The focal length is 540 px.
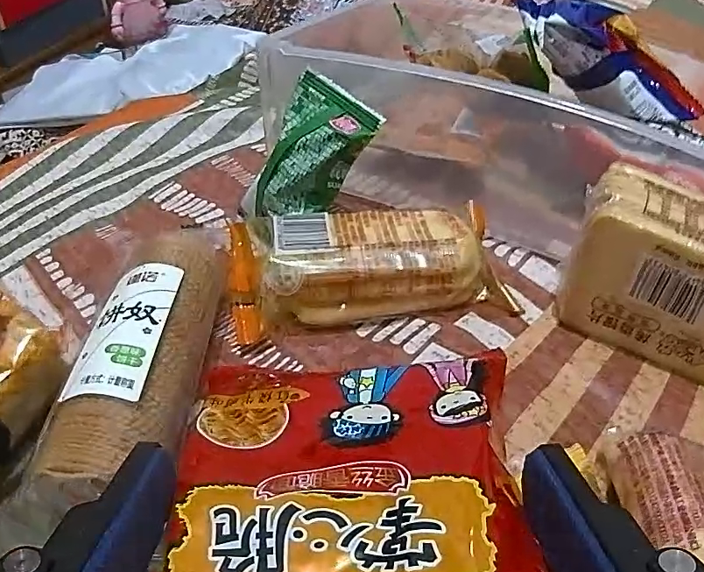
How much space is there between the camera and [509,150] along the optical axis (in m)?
0.203

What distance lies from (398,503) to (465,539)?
1.6 centimetres

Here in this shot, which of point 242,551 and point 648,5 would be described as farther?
point 648,5

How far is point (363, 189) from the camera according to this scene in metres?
0.251

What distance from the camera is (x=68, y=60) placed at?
84.9 cm

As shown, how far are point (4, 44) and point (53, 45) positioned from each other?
11.6 centimetres

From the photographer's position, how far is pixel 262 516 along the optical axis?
9.8 centimetres

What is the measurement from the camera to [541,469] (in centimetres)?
9.4

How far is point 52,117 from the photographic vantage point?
0.675 meters

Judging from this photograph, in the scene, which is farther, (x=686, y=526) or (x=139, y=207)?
(x=139, y=207)

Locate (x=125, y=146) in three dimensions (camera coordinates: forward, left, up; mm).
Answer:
(309, 140, 88)

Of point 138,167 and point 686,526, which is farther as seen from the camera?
point 138,167

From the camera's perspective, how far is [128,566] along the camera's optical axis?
0.253 ft

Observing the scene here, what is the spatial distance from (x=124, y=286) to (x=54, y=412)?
0.051m

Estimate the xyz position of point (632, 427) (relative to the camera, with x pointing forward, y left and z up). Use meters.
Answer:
(0.152, -0.090, -0.044)

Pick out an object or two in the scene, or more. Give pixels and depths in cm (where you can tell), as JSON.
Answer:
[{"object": "red noodle-snack bag", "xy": [353, 525], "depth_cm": 9.5}, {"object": "tan biscuit pack", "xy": [668, 279], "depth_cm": 16.0}, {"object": "clear plastic bin", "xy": [537, 148]}, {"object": "green sachet", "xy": [313, 152], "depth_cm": 20.2}, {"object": "blue-and-white bag", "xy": [589, 52], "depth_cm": 21.5}]

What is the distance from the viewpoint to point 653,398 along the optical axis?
162 mm

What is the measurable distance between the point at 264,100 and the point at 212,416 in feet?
0.528
